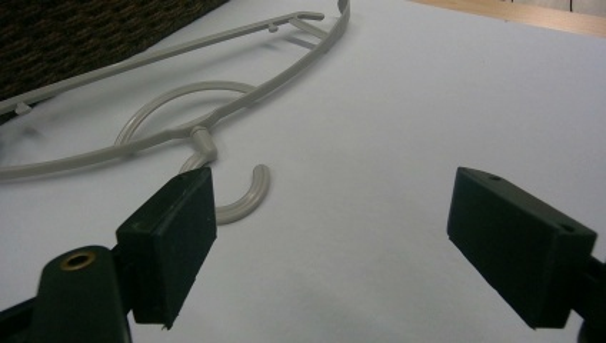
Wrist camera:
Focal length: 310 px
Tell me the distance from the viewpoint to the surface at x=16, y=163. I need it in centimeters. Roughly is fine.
24 centimeters
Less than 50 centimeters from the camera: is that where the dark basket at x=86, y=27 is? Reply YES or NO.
YES
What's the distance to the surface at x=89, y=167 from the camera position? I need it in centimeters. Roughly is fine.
24 centimeters
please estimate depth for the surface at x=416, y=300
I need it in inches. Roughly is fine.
7 inches
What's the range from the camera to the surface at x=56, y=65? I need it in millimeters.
286 millimeters
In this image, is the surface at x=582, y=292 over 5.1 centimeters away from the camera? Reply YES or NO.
YES
